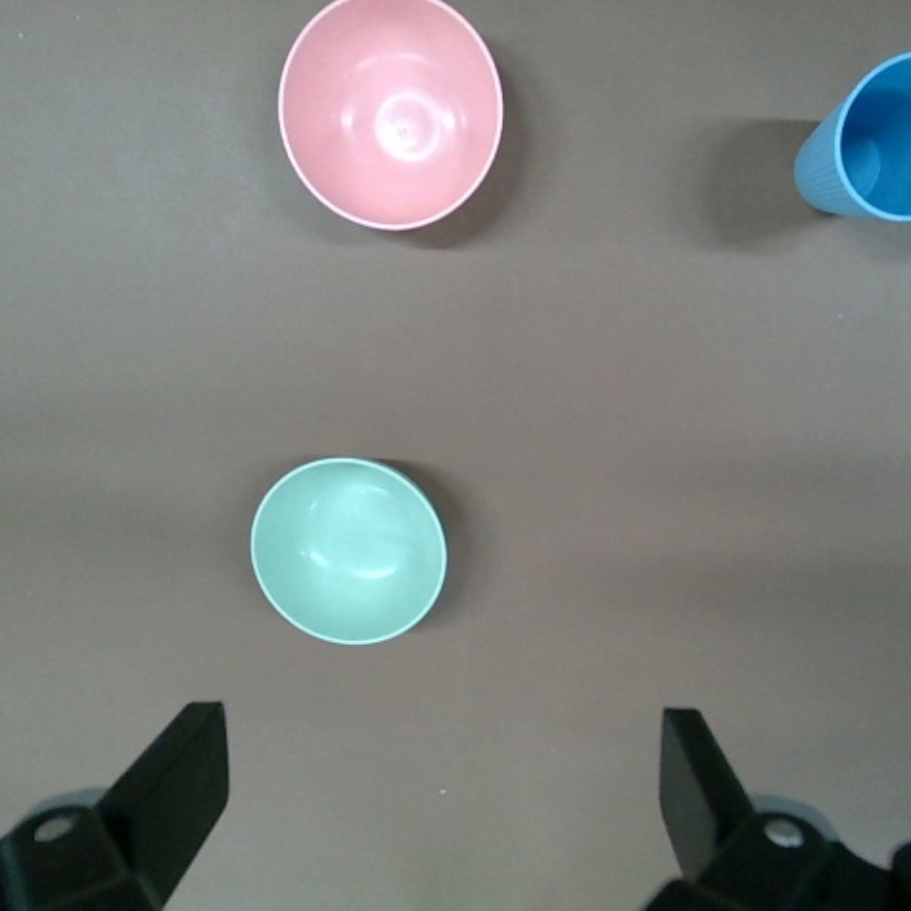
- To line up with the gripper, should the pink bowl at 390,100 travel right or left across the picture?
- right
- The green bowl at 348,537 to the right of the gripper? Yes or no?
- no
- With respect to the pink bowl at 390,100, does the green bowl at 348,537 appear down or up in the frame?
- down
